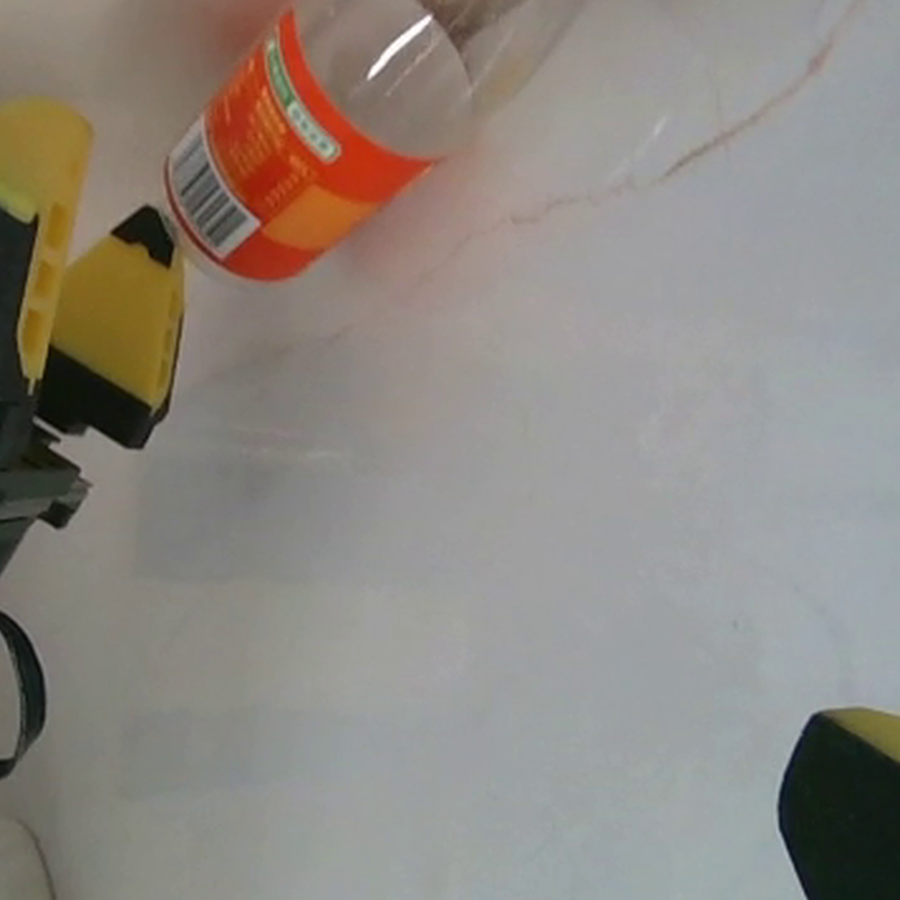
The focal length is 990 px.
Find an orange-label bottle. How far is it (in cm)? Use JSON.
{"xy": [273, 177], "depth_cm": 25.0}
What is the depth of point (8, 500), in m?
0.236
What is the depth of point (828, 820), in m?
0.088
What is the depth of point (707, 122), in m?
0.200
